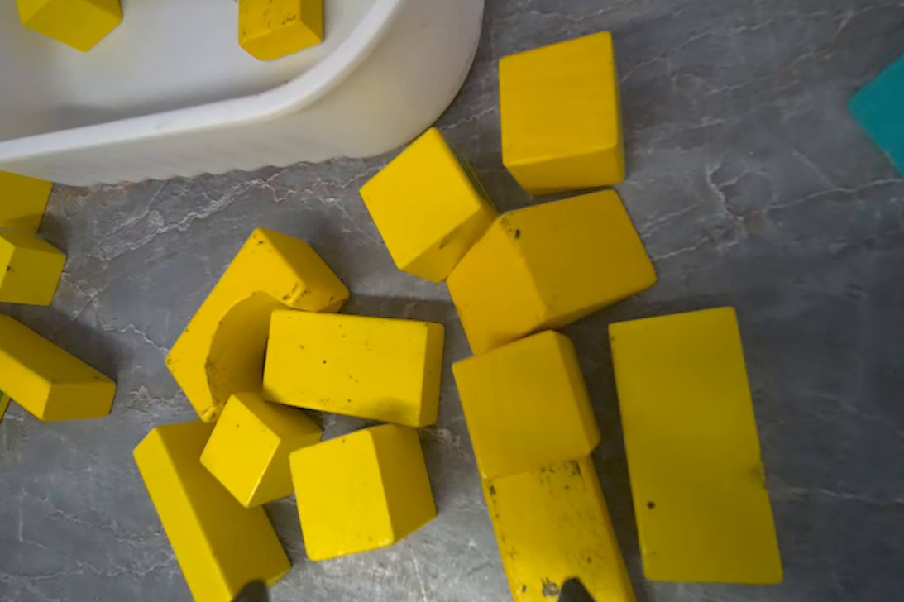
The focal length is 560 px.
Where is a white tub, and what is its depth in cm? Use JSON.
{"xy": [383, 67], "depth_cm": 14.2}
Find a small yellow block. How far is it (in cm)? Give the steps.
Position in the image: (361, 480)
Endpoints: (298, 505), (427, 475)
Size in the image = sqrt((427 - 298)^2 + (505 - 475)^2) = 132 px
Actual size: about 4.0 cm
Distance from the camera = focal length * actual size / size in the image = 560 * 4.0 / 132 = 17.0 cm
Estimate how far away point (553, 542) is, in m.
0.148
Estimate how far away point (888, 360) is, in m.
0.135
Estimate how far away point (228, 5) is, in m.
0.237
